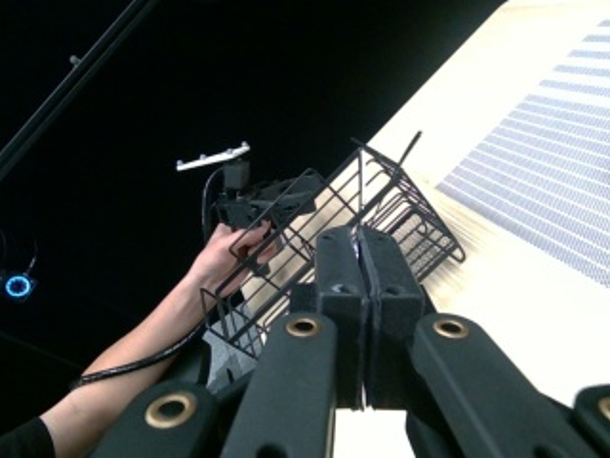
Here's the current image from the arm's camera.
the surface at x=488, y=212/the surface at x=90, y=395 farther from lens	The surface at x=90, y=395.
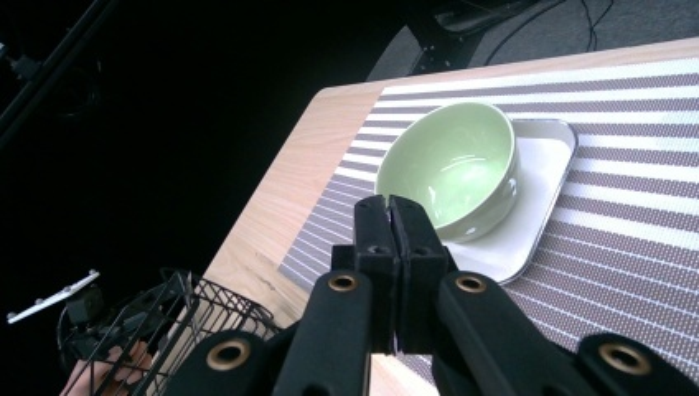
the surface at x=18, y=96/the surface at x=393, y=167 farther from lens	The surface at x=18, y=96.
